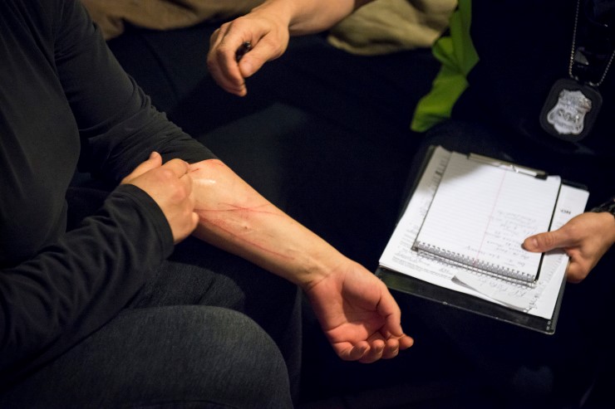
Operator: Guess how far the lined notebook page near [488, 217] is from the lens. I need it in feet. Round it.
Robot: 4ft.
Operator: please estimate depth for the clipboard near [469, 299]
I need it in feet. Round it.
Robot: 4ft.
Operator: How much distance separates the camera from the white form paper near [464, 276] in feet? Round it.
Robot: 4ft.
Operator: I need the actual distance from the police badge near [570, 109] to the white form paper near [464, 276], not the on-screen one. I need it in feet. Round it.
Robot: 1ft.
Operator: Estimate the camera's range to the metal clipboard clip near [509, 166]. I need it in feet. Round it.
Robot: 5ft.
